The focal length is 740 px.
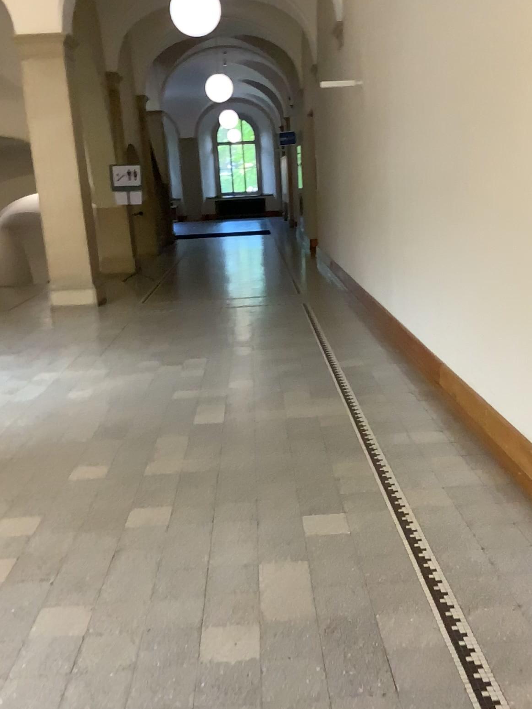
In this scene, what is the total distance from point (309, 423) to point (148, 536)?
1.61m

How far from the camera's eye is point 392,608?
100 inches

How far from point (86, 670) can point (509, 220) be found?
8.96ft

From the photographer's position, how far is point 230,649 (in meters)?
2.36

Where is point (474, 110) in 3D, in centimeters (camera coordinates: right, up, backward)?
(115, 134, -405)

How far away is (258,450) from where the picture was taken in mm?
4149

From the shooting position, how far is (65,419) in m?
4.81

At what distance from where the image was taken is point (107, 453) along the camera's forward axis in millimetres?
4198

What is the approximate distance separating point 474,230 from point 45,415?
9.72 feet

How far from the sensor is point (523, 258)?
11.3ft

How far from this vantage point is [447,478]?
3.62 meters

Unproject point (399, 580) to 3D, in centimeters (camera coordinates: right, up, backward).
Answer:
(50, -85, -271)

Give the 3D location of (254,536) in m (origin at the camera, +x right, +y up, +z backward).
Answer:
(-0.05, -0.78, -3.14)

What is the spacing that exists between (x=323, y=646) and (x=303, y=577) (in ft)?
1.43

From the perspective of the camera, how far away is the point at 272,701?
2124mm

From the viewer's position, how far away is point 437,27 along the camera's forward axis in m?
4.77
